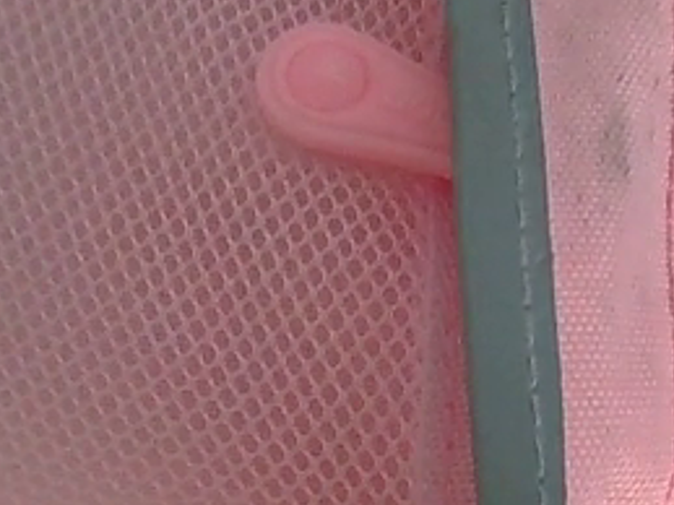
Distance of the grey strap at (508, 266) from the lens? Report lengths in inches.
3.9 inches
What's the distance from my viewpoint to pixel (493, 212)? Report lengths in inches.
4.0 inches
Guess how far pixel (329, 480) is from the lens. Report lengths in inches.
4.8 inches
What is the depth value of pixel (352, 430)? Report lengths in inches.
4.8 inches
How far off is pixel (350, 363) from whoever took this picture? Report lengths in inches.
4.9 inches
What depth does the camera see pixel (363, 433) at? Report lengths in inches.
4.8 inches
